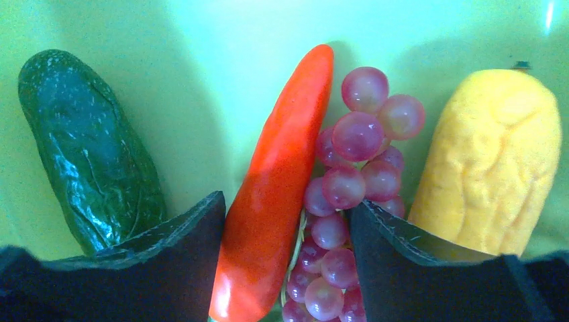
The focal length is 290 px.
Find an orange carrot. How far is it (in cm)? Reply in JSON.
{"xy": [282, 174], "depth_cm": 11.6}
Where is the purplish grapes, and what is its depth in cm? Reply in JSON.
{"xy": [355, 181], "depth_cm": 10.8}
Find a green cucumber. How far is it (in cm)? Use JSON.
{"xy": [88, 147], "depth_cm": 11.4}
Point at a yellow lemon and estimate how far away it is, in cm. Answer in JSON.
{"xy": [490, 168], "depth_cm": 11.8}
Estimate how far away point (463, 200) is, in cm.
12.1
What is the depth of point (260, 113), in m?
0.145
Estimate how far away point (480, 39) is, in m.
0.136
